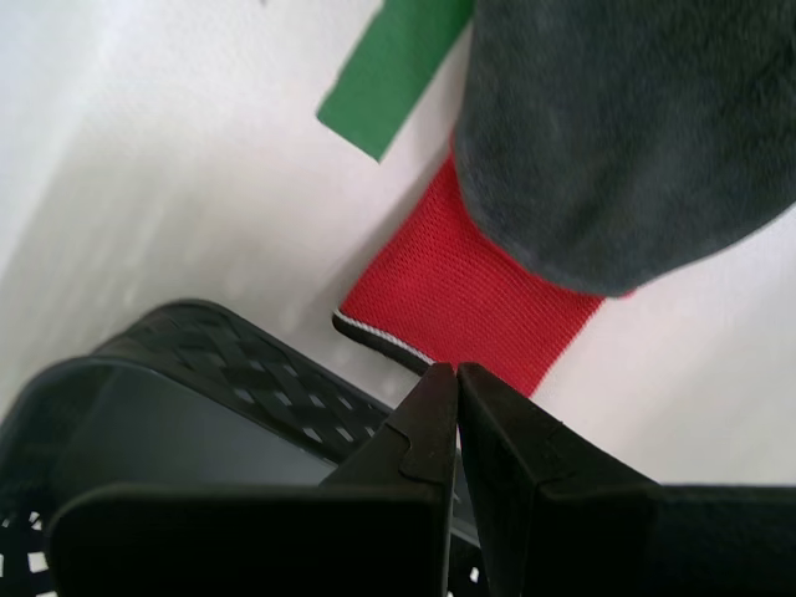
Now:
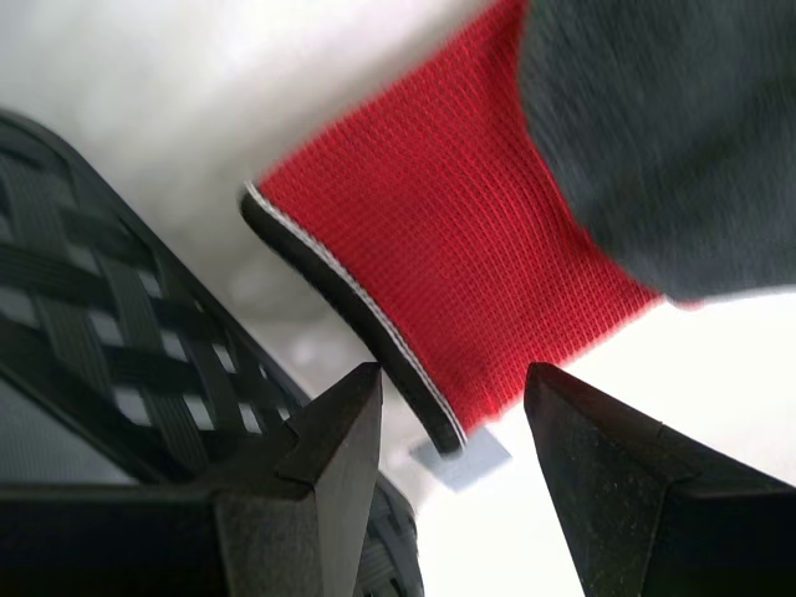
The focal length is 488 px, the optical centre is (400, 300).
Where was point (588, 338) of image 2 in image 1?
[560, 337]
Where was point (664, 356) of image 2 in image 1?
[624, 332]
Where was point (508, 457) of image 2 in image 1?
hidden
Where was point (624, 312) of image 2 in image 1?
[577, 314]
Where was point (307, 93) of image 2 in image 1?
[347, 246]
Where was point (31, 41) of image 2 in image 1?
[196, 266]
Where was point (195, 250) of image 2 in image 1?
[303, 353]
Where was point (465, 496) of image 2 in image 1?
hidden
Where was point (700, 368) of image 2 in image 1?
[653, 333]
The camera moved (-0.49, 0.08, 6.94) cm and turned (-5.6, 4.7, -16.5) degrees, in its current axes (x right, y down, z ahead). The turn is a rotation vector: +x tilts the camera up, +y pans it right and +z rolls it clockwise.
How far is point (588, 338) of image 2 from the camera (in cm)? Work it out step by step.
Match in image 1: (560, 337)
Lens distortion: small
Without the rotation = (560, 337) rotated by (5.6, -4.7, 16.5) degrees = (507, 327)
Disparity in x = 507 - 588 = -81 px
Pixels from centre = 507 - 400 = 107 px
Depth = (focal length × move right - pixels from centre × move ahead) / disparity = (488 × (-0.49) - 107 × 6.94) / (-81) = (-239.12 - 742.58) / (-81) = -981.7 / (-81) = 12.1 cm
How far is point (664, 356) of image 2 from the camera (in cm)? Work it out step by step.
Match in image 1: (624, 332)
Lens distortion: small
Without the rotation = (624, 332) rotated by (5.6, -4.7, 16.5) degrees = (566, 339)
Disparity in x = 566 - 664 = -98 px
Pixels from centre = 566 - 400 = 166 px
Depth = (focal length × move right - pixels from centre × move ahead) / disparity = (488 × (-0.49) - 166 × 6.94) / (-98) = (-239.12 - 1152.04) / (-98) = -1391.16 / (-98) = 14.2 cm
